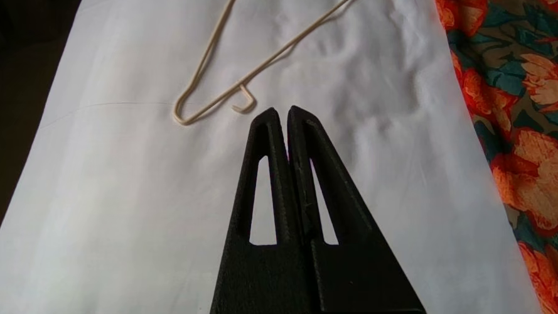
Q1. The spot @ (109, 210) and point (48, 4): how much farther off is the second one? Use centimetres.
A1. 84.3 centimeters.

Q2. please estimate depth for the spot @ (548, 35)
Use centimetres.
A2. 42.5 centimeters.

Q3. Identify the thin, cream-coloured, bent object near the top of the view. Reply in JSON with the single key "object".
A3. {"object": "hanger"}

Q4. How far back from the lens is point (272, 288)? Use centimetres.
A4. 7.5 centimeters.

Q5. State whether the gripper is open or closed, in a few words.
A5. The gripper is closed.

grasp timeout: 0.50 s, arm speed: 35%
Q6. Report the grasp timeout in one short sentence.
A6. The grasp timeout is 0.50 s.

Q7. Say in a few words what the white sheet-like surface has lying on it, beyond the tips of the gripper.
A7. A hanger is on it.

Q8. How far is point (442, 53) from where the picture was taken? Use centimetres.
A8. 41.4 centimeters.

